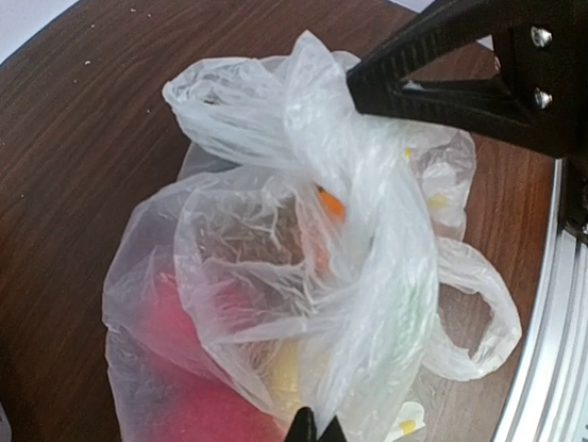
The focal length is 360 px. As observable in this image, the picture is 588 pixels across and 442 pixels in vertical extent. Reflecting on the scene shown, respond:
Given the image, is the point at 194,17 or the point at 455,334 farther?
the point at 194,17

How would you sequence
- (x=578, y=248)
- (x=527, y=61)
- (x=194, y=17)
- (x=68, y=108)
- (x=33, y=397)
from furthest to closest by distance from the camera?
(x=194, y=17) > (x=68, y=108) > (x=578, y=248) > (x=33, y=397) > (x=527, y=61)

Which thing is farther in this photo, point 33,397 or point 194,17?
point 194,17

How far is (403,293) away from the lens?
3.78 inches

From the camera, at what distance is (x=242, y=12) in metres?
0.404

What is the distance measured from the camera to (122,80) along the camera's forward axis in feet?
1.117

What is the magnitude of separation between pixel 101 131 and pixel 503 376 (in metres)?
0.421

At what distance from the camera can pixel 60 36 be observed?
1.246ft

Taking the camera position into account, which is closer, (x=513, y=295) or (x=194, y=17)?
(x=513, y=295)

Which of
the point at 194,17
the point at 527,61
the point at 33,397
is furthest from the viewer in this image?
the point at 194,17

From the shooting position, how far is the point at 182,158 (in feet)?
0.985

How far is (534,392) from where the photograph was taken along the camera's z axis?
228 mm

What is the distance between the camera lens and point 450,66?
0.388 metres

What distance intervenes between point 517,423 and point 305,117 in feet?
0.924

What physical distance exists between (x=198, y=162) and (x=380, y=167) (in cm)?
21.6

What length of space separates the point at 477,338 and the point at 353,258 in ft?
0.675

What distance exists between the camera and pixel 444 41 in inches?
3.58

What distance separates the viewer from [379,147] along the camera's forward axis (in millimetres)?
114

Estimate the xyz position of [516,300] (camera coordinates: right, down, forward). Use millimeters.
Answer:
(191, 67, 262)

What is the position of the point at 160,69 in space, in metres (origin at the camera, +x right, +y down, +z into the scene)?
(-0.146, -0.164, 0.349)

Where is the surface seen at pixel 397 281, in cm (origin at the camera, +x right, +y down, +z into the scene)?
(2.9, 1.7, 9.6)

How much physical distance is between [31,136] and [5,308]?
18.1 cm

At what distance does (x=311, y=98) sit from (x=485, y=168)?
27.6 cm
